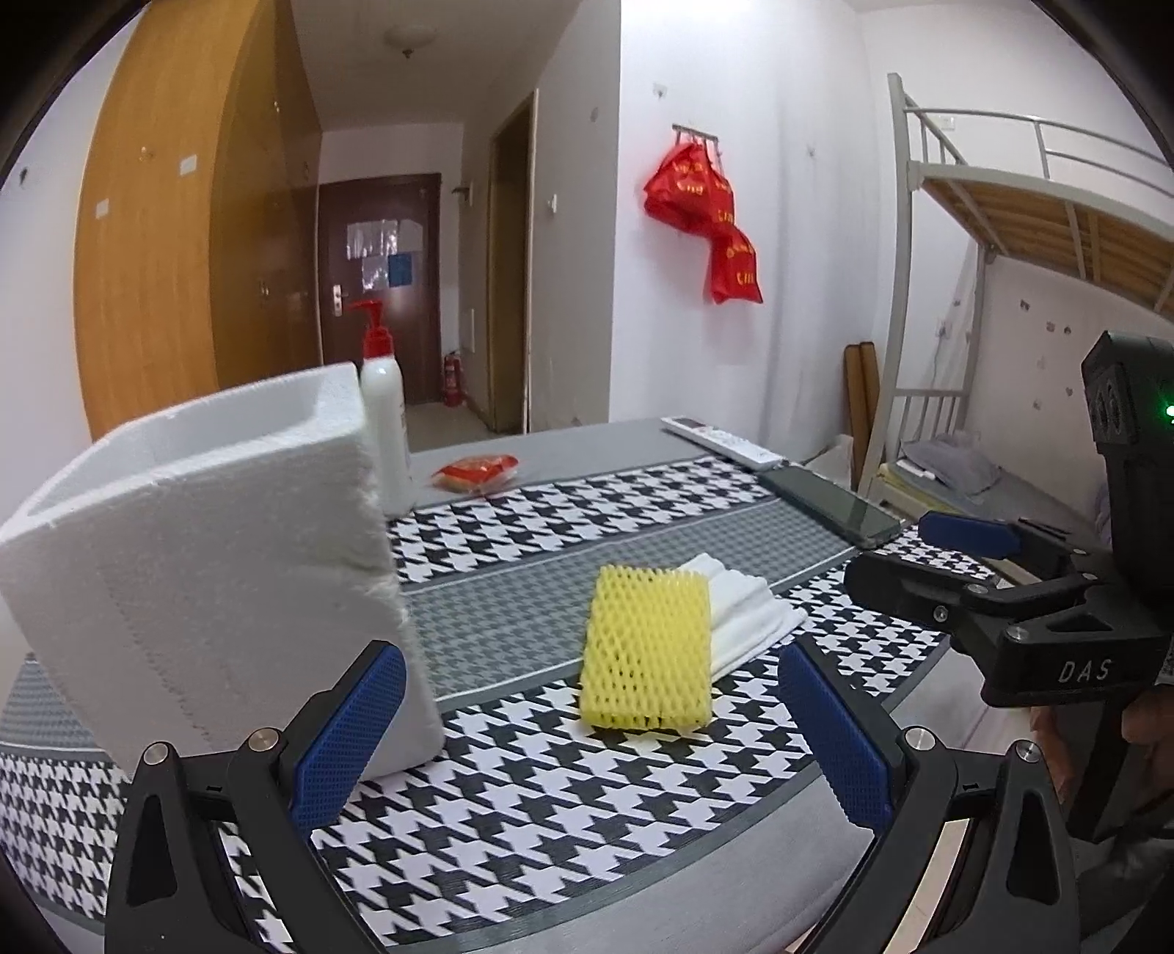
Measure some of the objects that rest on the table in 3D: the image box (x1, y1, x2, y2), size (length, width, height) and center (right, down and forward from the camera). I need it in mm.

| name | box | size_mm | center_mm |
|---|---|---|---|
| yellow foam net | [580, 566, 712, 731] | [107, 68, 27] | [34, 96, 237] |

